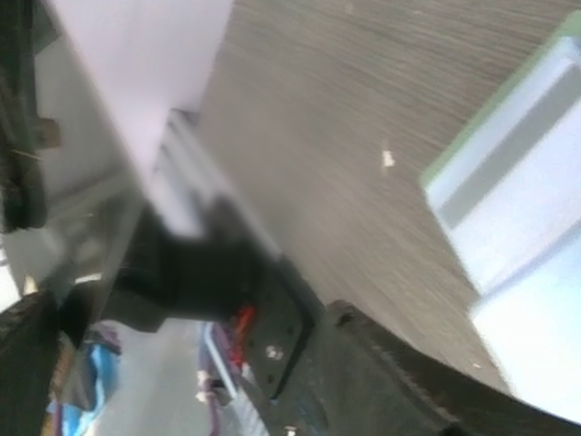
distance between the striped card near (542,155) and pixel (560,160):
0.8 centimetres
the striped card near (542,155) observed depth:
27.0 centimetres
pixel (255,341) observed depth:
47.2 centimetres
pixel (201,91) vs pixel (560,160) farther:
pixel (201,91)
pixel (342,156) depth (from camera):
42.2 centimetres
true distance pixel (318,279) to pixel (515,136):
18.0 centimetres
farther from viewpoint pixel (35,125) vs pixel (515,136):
pixel (515,136)
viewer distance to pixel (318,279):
42.9 centimetres
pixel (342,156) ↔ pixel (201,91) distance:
35.1 centimetres
